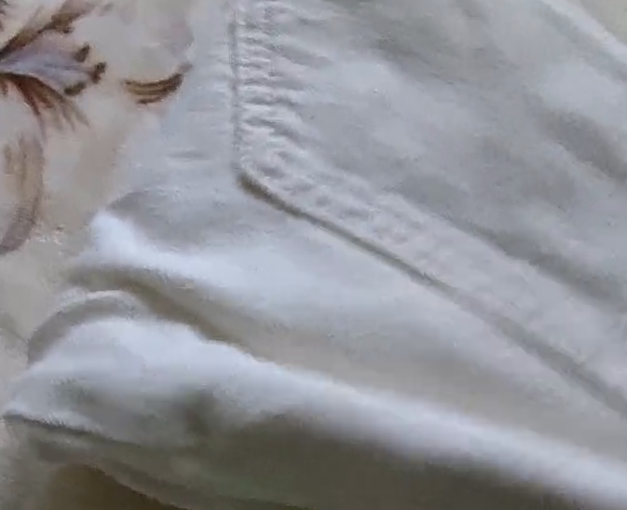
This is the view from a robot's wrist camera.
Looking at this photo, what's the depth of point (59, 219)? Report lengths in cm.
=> 17.5
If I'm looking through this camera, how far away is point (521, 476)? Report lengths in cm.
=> 10.5
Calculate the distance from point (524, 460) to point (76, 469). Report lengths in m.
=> 0.119
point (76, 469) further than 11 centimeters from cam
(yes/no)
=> Yes
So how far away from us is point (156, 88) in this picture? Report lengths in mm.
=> 210
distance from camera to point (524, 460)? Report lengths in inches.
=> 4.2
